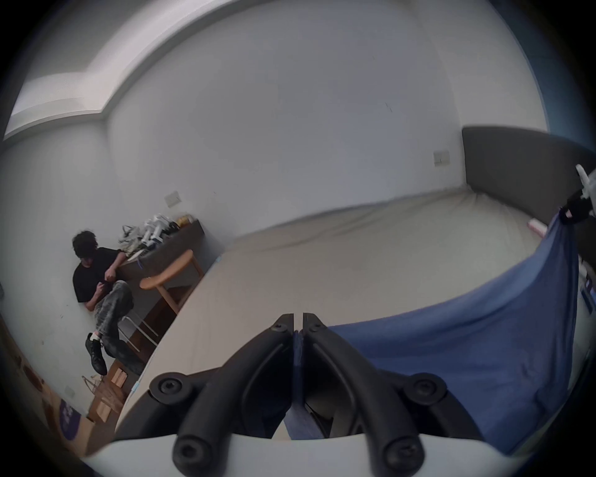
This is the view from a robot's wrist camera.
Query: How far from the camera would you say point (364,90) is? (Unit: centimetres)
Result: About 83.2cm
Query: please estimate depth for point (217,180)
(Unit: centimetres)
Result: About 117.3cm
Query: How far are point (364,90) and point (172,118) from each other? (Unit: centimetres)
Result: About 143.4cm
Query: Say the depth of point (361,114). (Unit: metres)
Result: About 0.916m
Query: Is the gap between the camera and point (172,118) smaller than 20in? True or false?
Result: False
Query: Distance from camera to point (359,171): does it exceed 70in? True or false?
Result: False
